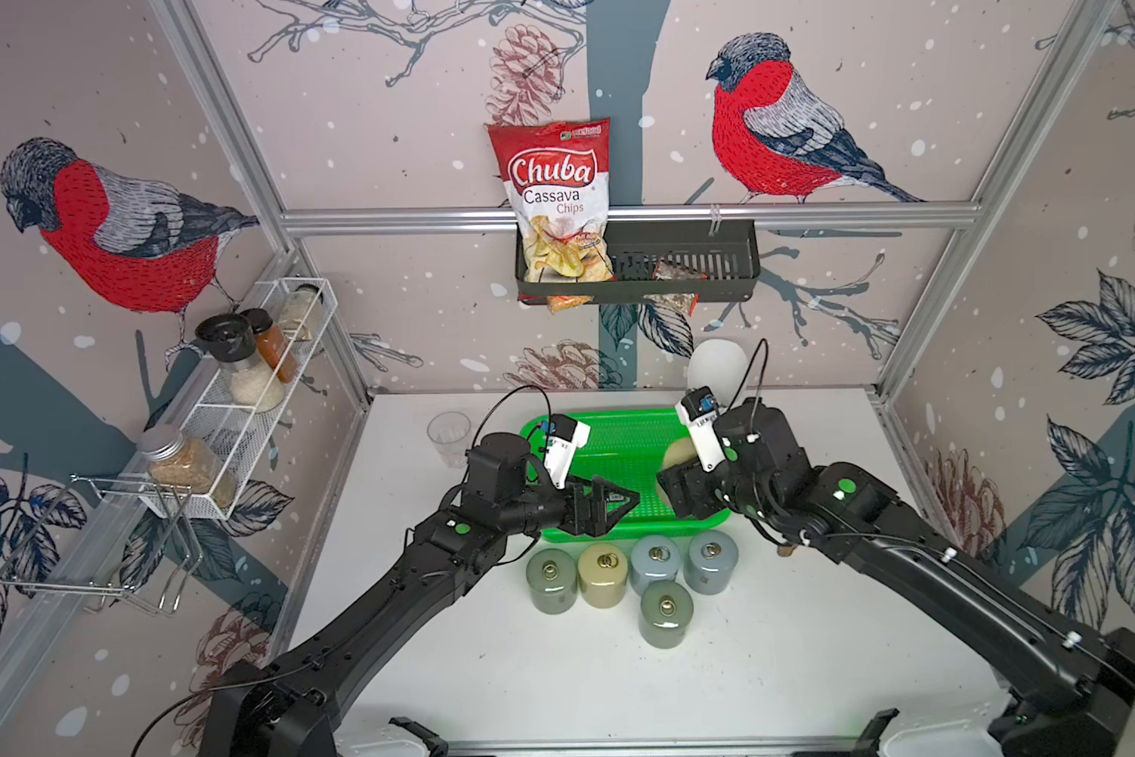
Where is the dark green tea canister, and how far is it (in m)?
(552, 573), 0.847 m
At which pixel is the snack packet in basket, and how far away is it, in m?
(663, 271), 0.925 m
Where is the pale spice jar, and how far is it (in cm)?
(298, 316), 85.1 cm
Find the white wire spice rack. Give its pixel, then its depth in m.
(296, 313), 0.854 m
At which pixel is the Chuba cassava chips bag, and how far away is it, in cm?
(567, 238), 88.0 cm
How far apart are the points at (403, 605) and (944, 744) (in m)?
0.55
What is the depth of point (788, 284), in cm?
110.2
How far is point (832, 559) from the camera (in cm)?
51.4
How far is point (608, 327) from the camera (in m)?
1.17
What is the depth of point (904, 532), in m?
0.47
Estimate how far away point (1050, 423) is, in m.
0.82
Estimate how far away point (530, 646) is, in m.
0.90
